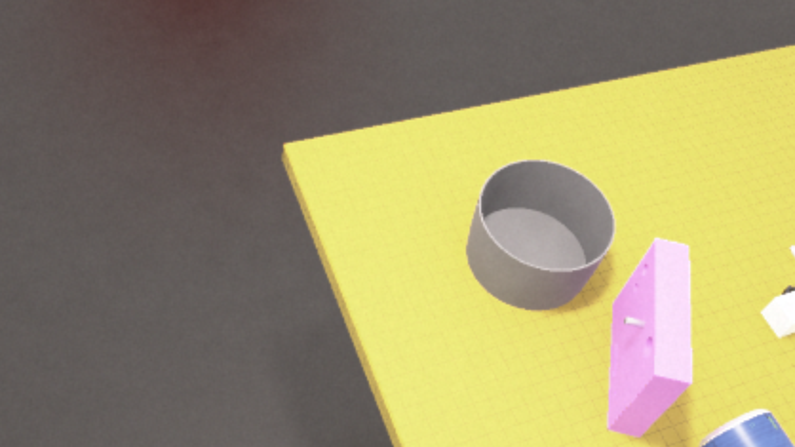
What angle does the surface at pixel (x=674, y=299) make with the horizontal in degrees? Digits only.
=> 0
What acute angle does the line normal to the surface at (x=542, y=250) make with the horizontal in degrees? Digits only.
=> 90
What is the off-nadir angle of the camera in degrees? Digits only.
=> 37
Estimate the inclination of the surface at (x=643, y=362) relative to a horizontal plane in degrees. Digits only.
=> 89
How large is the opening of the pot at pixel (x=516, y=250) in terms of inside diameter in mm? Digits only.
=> 121
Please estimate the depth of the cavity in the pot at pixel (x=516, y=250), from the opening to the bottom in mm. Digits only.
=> 69
